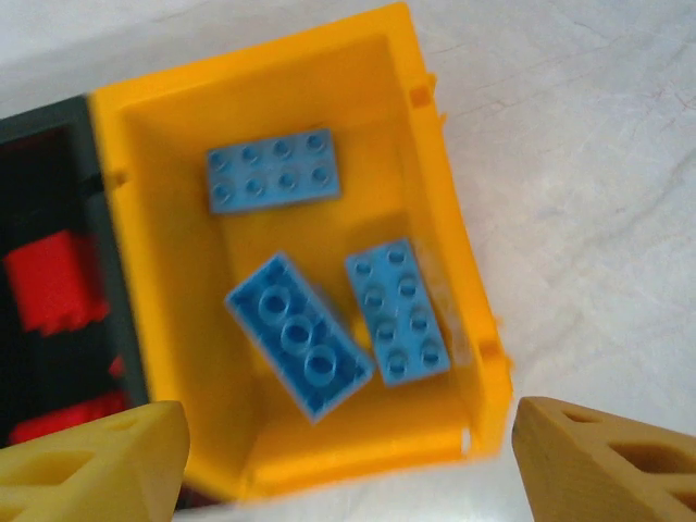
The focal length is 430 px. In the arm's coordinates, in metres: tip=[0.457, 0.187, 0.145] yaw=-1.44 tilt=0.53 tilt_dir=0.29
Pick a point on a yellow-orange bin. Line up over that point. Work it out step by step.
Yellow-orange bin: at (430, 163)
Where the gripper would land: (367, 363)
Gap right in the image ≈ 0.025 m
Gap up in the image ≈ 0.071 m
Image right, in the arm's axes = (cos(yaw), sin(yaw)) = (cos(-1.44), sin(-1.44)) = (0.130, -0.991)
Image up, in the arm's axes = (-sin(yaw), cos(yaw)) = (0.991, 0.130)
Move = gap right · image right + gap up · image up = 0.025 · (0.130, -0.991) + 0.071 · (0.991, 0.130) = (0.074, -0.016) m
New position = tip + move = (0.457, 0.187) + (0.074, -0.016) = (0.531, 0.171) m
Distance to move = √(0.074² + (-0.016)²) = 0.076 m
Lined up to begin with (within 0.02 m)? 0.076 ≥ 0.02, so no
